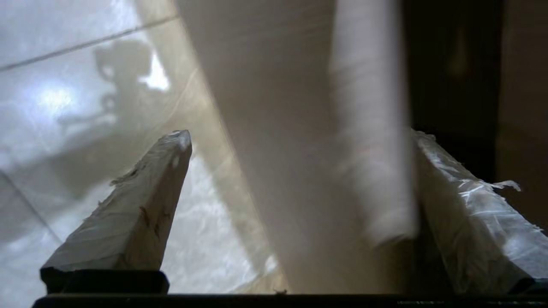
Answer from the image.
- What distance separates the spot at [156, 54] from the camera? No need to be exact.
- 42 cm.
- Along the viewing direction, how far away is the spot at [96, 60]? No need to be exact.
- 40 cm.
- Tell me which of the spot at [220, 155] and the spot at [88, 87] is more distant from the lens.
- The spot at [220, 155].
- How far off is the spot at [54, 178] from the spot at [7, 193]? No need to be exact.
- 7 cm.
- What's the as-the-crow-flies distance from the spot at [96, 60] to the spot at [120, 23]? No need to be exact.
- 6 cm.
- How far is the spot at [220, 155] located from the spot at [88, 87]? No need to be exact.
- 23 cm.
- Could you check if the spot at [7, 193] is closer to the camera than 70 cm?
- Yes.
